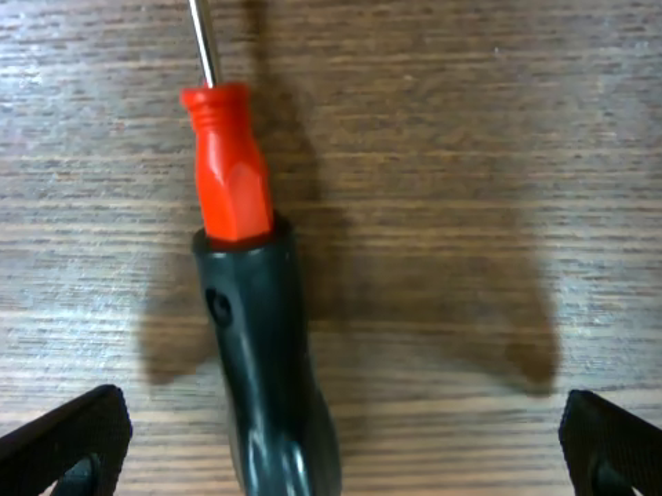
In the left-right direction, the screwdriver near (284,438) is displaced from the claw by 0.4 inches to the left.
